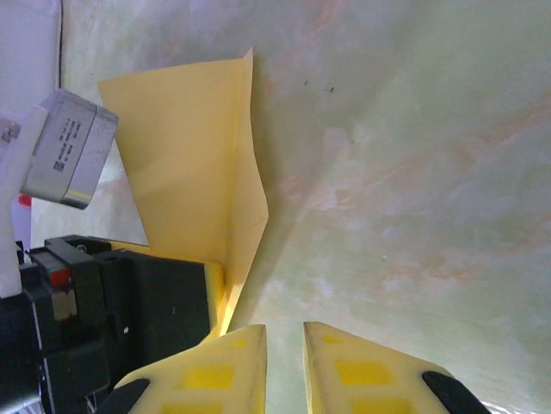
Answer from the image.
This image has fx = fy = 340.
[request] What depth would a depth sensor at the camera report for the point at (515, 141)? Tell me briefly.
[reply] Somewhere near 4.2 inches.
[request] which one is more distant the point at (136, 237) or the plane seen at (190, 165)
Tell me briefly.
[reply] the point at (136, 237)
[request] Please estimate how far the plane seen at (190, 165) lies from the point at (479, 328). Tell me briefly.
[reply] Around 6.4 inches, point to point.
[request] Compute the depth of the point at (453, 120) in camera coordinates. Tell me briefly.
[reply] The camera is 4.7 inches from the point at (453, 120).
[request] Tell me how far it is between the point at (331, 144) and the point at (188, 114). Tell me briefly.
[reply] About 3.7 inches, straight-line.
